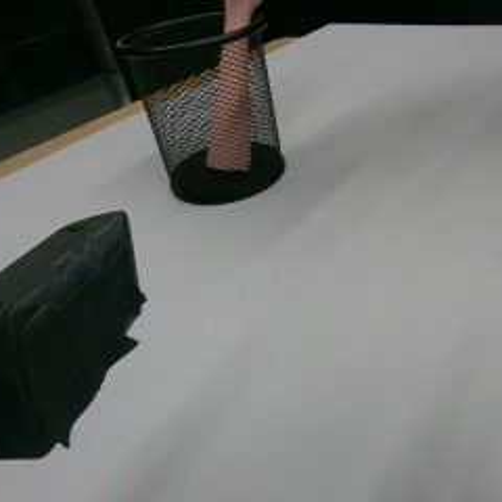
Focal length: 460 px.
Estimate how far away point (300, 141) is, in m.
0.364
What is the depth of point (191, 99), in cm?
25.9
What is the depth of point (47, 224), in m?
0.306
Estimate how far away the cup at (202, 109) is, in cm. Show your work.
Real span ≈ 7.6 cm
Opposite edges: (151, 127), (268, 88)
Span in pixels = √((268 - 151)² + (127 - 88)²) = 123 px
Distance = focal length × real span / span in pixels = 460 × 7.6 / 123 = 28.4 cm
